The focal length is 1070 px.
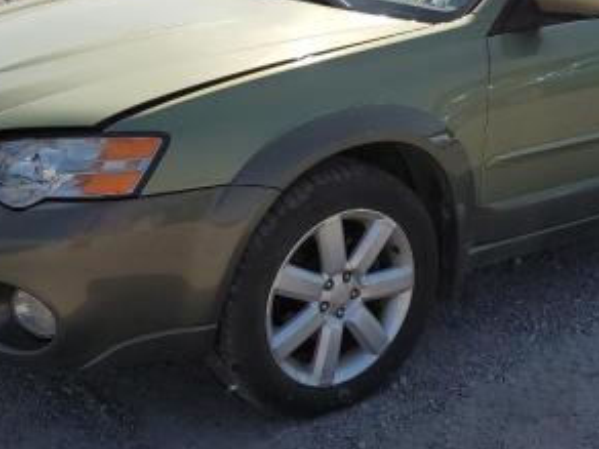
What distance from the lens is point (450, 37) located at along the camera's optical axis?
10.9ft

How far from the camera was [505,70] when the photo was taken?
3.42 meters

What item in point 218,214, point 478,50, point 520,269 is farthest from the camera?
point 520,269

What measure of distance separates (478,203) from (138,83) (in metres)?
1.20

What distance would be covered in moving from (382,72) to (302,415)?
1.04m

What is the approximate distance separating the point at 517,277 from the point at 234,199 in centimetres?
183

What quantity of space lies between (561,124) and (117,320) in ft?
5.52

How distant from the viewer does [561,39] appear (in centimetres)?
356

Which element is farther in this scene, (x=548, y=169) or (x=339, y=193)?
(x=548, y=169)

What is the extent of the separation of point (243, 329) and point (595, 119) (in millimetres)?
1550

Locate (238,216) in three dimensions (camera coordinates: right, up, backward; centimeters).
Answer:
(-16, 2, -286)

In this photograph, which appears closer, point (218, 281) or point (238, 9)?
point (218, 281)

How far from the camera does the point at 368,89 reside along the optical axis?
10.2 ft

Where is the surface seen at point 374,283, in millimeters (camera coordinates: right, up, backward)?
(228, -179, -3250)

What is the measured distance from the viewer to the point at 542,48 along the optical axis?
3.51m

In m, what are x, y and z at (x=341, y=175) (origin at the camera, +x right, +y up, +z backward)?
(0.12, 0.14, -3.09)

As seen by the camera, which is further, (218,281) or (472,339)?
(472,339)

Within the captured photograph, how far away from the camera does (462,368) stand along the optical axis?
3.61 metres

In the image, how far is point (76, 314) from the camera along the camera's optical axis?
2.79 metres

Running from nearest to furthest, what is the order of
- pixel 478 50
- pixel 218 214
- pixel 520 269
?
1. pixel 218 214
2. pixel 478 50
3. pixel 520 269

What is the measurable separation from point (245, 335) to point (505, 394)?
0.95m

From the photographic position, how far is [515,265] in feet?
14.5

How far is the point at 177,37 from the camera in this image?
3300 millimetres
